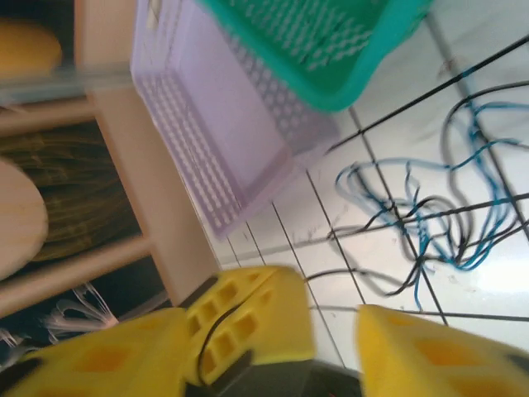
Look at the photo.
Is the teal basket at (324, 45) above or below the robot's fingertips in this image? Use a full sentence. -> In the image, the teal basket at (324, 45) is above the robot's fingertips.
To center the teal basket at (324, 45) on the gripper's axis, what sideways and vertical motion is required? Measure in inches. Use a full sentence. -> In the tool frame, pointing the fingers straight at the teal basket at (324, 45) calls for a shift of 2 inches to the right and 3 inches up.
